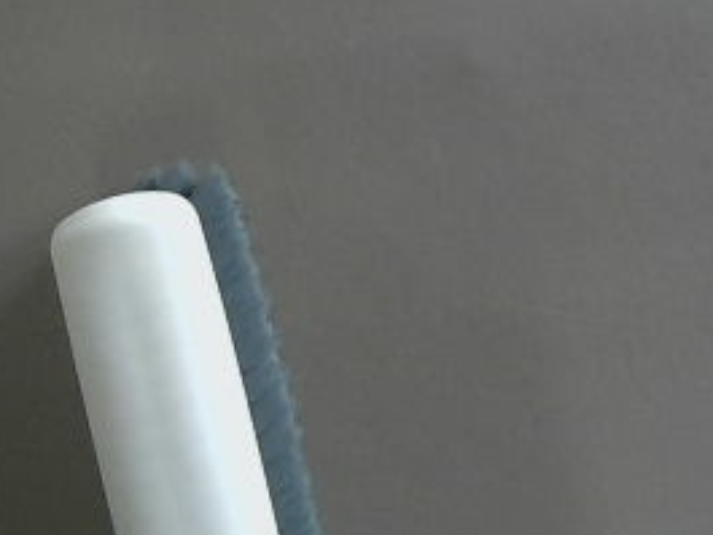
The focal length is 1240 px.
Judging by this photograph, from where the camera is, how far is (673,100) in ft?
1.136

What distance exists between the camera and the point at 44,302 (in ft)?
1.254

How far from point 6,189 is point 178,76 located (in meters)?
0.063

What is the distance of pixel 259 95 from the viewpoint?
1.201ft

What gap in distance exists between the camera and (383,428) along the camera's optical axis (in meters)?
0.368

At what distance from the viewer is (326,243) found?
1.201ft

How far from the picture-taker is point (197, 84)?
0.369m

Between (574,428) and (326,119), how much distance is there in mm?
114

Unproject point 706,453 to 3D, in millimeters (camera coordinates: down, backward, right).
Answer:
(52, -353, 99)

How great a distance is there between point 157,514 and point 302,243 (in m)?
0.090

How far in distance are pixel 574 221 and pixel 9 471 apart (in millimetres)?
184

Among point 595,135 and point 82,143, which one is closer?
point 595,135

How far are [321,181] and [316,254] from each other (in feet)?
0.070

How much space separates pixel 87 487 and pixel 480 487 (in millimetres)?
117

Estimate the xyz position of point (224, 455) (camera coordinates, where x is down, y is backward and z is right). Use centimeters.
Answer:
(4.6, -31.8, -3.2)

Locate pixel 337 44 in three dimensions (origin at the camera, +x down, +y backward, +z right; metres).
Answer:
(-0.065, -0.361, -0.006)

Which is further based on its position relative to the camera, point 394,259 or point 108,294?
point 394,259

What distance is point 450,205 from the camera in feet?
1.179

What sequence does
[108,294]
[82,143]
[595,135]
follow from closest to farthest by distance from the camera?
1. [108,294]
2. [595,135]
3. [82,143]

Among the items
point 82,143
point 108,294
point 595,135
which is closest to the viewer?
point 108,294

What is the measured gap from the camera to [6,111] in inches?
14.94

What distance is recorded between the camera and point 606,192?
1.153ft
